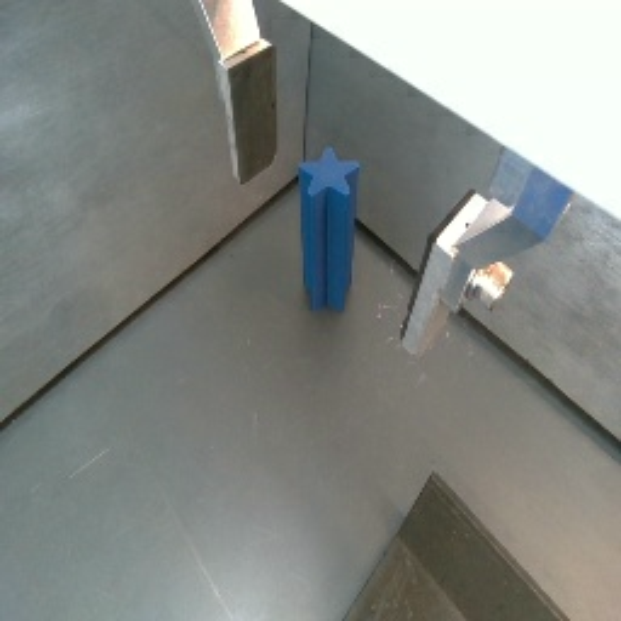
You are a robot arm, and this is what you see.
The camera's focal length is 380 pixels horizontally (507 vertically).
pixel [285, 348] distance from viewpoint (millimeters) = 325
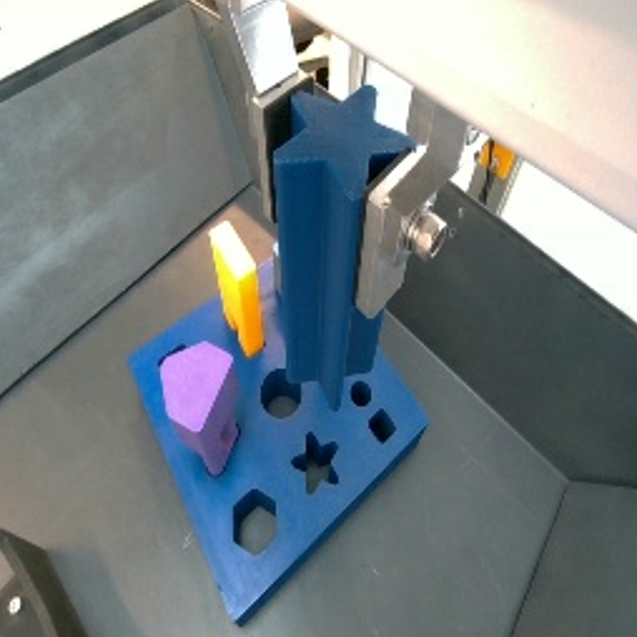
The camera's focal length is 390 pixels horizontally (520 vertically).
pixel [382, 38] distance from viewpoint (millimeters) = 83
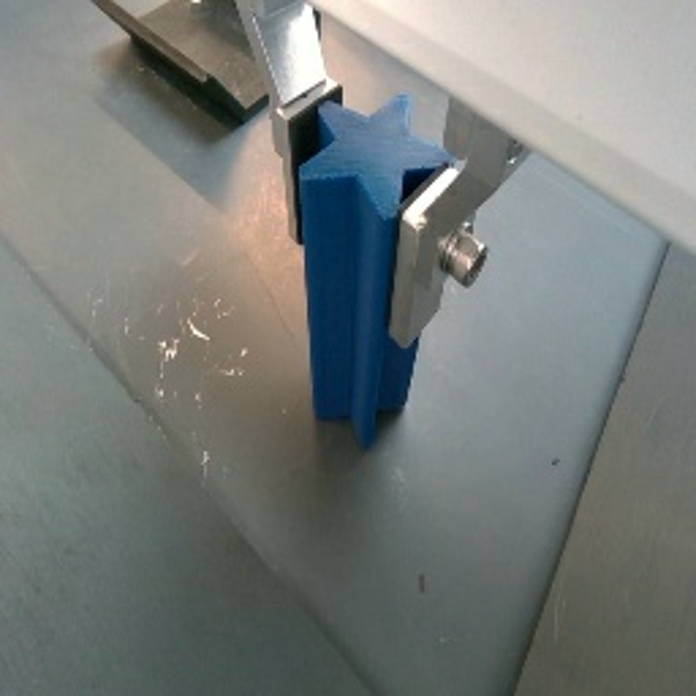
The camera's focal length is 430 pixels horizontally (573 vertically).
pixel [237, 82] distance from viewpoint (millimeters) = 290
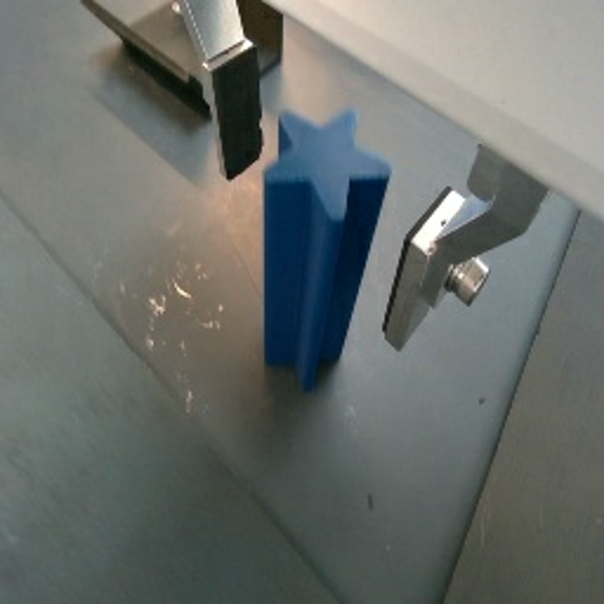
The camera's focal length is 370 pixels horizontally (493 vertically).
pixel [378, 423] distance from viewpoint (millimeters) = 192
